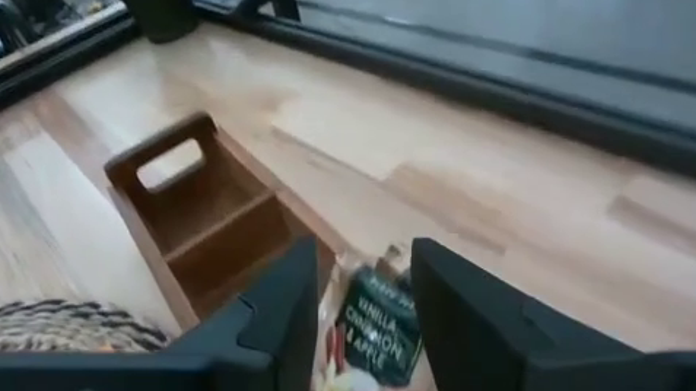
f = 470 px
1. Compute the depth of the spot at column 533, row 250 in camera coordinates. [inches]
10.0 inches
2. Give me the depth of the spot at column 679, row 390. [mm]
39 millimeters
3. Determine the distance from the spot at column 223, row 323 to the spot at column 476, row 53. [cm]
219.2 centimeters
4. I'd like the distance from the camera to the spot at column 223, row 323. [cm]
6.6 centimeters
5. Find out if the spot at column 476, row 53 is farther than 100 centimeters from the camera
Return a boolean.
true
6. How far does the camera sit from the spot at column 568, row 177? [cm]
28.5 centimeters
